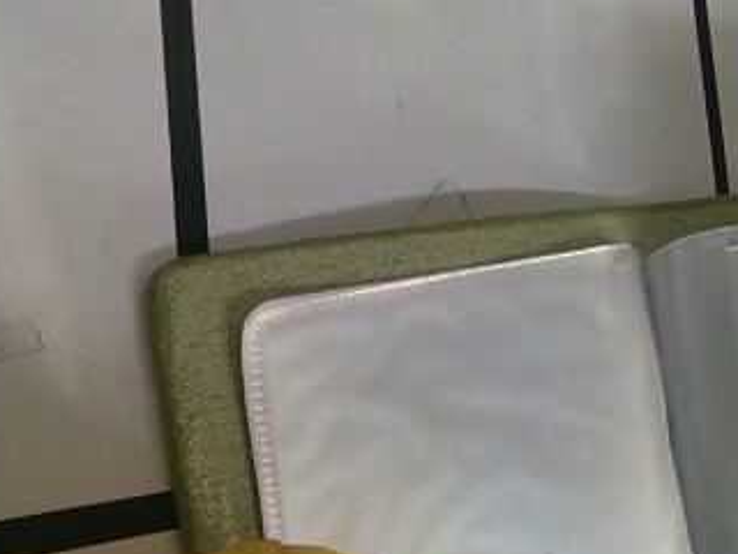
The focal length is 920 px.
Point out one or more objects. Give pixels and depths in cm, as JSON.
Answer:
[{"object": "card holder", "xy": [446, 444], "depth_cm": 11.0}]

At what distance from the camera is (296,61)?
107 mm

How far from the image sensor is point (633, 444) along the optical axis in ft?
0.43

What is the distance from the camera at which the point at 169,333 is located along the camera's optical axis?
0.09 m

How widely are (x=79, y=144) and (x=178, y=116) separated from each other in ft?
0.04

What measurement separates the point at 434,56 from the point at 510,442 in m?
0.05

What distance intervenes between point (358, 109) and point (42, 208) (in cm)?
4.2

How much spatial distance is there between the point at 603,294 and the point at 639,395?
0.01 m

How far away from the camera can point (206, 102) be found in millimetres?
99

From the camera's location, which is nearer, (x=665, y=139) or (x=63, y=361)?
(x=63, y=361)

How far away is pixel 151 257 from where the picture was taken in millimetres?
93

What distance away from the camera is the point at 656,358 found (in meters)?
0.14

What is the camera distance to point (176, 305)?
0.302ft

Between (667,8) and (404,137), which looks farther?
(667,8)

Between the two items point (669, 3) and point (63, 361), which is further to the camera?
point (669, 3)

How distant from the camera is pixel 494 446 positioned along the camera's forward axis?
0.12m

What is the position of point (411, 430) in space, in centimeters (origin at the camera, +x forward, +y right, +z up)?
(10.7, 0.5, -1.8)

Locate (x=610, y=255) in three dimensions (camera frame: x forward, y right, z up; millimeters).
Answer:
(131, 33, 3)
